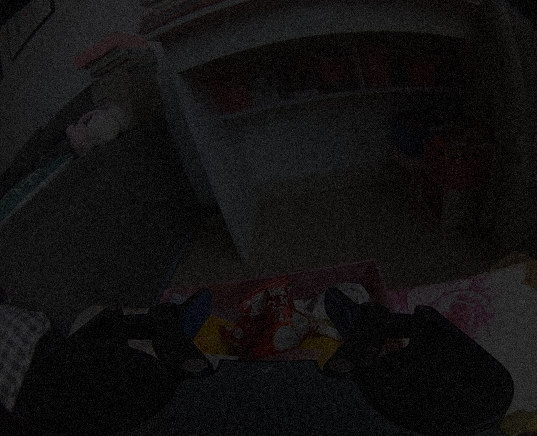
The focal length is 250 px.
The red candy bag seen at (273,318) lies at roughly 7.0 inches from the camera.
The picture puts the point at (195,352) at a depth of 2.5 inches.
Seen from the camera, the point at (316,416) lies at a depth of 1.6 inches.
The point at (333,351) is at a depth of 7.1 inches.
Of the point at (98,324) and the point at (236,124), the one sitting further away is the point at (236,124).
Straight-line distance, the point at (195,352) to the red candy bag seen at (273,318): 4.8 inches.
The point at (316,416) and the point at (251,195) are 39.7 inches apart.
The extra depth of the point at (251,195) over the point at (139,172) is 13.1 inches.
